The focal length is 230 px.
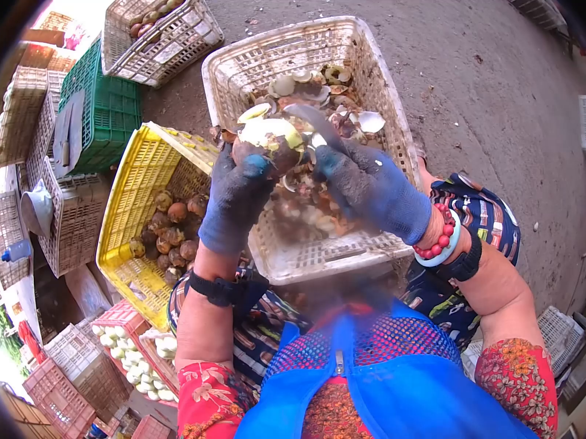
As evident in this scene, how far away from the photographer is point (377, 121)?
0.452m

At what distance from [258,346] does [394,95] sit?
0.514m

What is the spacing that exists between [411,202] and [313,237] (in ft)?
1.477

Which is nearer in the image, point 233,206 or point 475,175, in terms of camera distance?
point 233,206

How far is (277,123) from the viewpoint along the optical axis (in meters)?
0.219

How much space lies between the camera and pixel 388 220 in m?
0.193

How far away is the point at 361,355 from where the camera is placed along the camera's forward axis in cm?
21.1

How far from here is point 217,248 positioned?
0.253 meters

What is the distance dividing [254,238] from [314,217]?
191 millimetres

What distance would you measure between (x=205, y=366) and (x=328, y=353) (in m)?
0.166

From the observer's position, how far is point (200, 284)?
0.845ft

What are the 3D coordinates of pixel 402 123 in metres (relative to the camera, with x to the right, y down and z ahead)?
(0.199, -0.182, 0.355)

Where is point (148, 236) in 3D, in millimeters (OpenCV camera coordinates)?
(-533, 52, 707)

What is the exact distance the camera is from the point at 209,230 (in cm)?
24.8

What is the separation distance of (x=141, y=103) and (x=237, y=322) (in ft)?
2.957

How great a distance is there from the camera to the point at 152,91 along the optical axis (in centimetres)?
66.6

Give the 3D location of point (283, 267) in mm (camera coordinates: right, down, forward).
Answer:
(-21, 107, 492)

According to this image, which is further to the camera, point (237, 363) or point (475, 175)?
point (475, 175)

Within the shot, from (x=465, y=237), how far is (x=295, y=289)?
2.143 feet

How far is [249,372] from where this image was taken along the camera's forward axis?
1.069 ft

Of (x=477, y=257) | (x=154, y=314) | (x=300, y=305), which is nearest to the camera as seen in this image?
(x=477, y=257)

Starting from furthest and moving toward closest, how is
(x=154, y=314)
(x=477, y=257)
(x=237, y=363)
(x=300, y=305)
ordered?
(x=300, y=305) > (x=154, y=314) > (x=237, y=363) > (x=477, y=257)

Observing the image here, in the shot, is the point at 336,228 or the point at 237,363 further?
the point at 336,228
